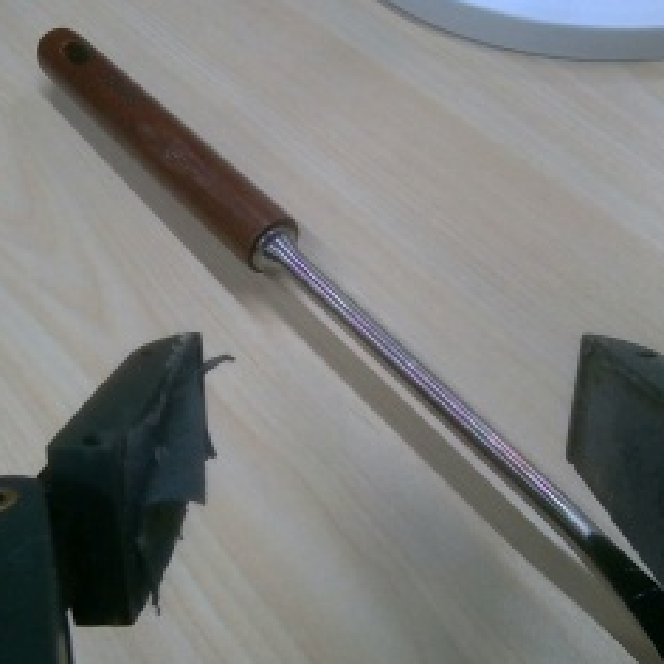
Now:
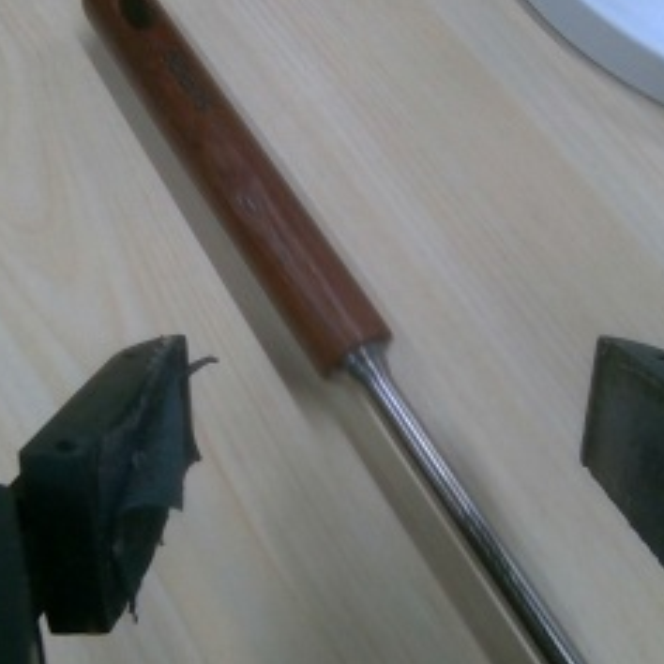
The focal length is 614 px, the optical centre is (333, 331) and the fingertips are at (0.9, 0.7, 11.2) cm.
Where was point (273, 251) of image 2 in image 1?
[197, 182]
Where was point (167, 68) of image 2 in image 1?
[104, 84]
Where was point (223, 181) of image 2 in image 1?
[154, 146]
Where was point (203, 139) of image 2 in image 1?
[136, 122]
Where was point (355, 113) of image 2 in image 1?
[260, 99]
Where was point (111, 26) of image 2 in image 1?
[60, 69]
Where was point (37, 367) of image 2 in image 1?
[56, 335]
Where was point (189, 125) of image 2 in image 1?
[124, 116]
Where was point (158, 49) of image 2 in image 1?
[95, 72]
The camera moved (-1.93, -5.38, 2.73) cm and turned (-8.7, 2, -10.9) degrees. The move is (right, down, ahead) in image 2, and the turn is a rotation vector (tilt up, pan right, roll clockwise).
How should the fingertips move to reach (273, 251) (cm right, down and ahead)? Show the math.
Match in image 1: (197, 182)
Lens distortion: small
With the camera's turn undone = (197, 182) rotated by (8.7, -2, 10.9) degrees = (208, 50)
Disparity in y = 50 - 251 = -201 px
Pixels from centre = 50 - 331 = -281 px
Depth = (focal length * move down - pixels from centre * move ahead) / disparity = (614 * (-5.38) - (-281) * 2.73) / (-201) = (-3303.32 - (-767.13)) / (-201) = -2536.19 / (-201) = 12.6 cm
Right of the camera = (x - centre x) * depth / focal length = (273 - 333) * 12.6 / 614 = -1.2 cm
Down from the camera = (y - centre y) * depth / focal length = (251 - 331) * 12.6 / 614 = -1.6 cm
From the fingertips = (right, down, depth) - fingertips = (-1.2, -1.6, 12.6) - (0.9, 0.7, 11.2) = (-2.1, -2.3, 1.4) cm
Is that point where the fingertips would close? no
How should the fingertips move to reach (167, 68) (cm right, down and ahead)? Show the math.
Match in image 1: (104, 84)
Lens distortion: small
With the camera's turn undone = (104, 84) rotated by (8.7, -2, 10.9) degrees = (124, -83)
Disparity in y = -83 - 68 = -151 px
Pixels from centre = -83 - 331 = -414 px
Depth = (focal length * move down - pixels from centre * move ahead) / disparity = (614 * (-5.38) - (-414) * 2.73) / (-151) = (-3303.32 - (-1130.22)) / (-151) = -2173.1 / (-151) = 14.4 cm
Right of the camera = (x - centre x) * depth / focal length = (167 - 333) * 14.4 / 614 = -3.9 cm
Down from the camera = (y - centre y) * depth / focal length = (68 - 331) * 14.4 / 614 = -6.2 cm
From the fingertips = (right, down, depth) - fingertips = (-3.9, -6.2, 14.4) - (0.9, 0.7, 11.2) = (-4.8, -6.9, 3.2) cm
Is that point where the fingertips would close? no
